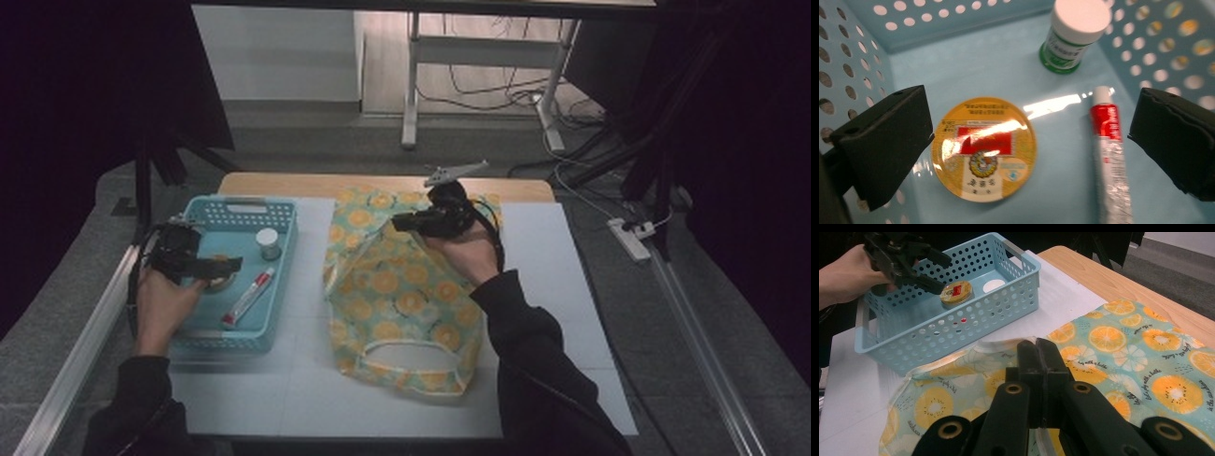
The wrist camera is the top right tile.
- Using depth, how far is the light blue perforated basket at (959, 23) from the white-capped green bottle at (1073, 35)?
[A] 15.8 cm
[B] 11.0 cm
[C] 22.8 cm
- B
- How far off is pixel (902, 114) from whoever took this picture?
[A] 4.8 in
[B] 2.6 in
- B
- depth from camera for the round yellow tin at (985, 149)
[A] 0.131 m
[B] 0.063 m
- A
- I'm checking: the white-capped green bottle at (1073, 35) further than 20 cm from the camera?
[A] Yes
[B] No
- B
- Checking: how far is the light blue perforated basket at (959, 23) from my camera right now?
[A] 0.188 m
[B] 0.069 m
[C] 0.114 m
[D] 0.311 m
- A
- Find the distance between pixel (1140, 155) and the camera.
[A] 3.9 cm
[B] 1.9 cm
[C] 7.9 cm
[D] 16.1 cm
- D
